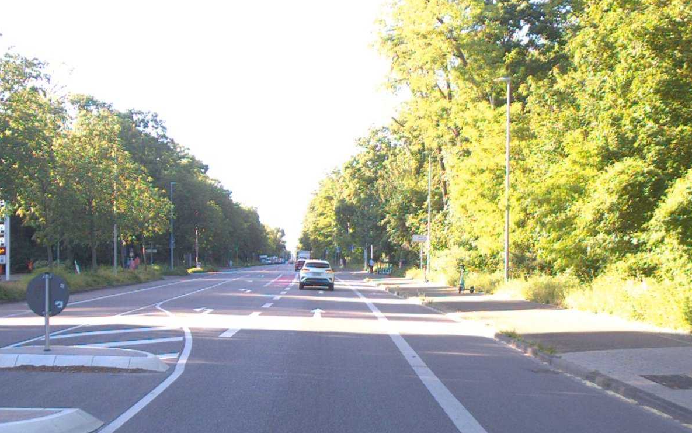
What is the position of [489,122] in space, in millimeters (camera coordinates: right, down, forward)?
(6572, -4096, 43329)

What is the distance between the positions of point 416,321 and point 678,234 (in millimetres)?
6551

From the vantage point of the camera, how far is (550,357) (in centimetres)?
1523

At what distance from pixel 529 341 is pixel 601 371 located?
472 centimetres

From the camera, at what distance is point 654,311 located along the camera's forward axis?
66.5 ft

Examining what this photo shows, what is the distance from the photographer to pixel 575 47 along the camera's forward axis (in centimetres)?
3504

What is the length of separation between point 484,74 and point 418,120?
21.2 m

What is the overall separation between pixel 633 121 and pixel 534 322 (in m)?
11.1

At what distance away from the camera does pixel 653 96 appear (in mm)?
28561

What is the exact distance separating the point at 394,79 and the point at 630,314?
4097cm

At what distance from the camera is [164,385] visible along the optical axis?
1128cm

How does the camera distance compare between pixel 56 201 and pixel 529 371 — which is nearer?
pixel 529 371

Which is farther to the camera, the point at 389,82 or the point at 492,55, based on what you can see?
the point at 389,82

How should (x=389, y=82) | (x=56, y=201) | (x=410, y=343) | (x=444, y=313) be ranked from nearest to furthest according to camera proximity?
(x=410, y=343), (x=444, y=313), (x=56, y=201), (x=389, y=82)

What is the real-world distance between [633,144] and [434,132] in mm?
39698

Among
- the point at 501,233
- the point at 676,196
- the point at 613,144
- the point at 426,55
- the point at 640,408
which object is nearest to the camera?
the point at 640,408

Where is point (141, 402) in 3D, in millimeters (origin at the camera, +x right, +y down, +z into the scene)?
(-2172, 1879, 9917)

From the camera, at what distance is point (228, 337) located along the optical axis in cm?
1815

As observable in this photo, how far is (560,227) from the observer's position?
98.5 ft

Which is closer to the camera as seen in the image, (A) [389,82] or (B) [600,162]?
(B) [600,162]

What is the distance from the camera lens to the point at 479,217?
4631cm

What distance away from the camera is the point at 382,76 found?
2351 inches

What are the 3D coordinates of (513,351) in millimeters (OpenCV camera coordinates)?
(2953, 2262, 16551)
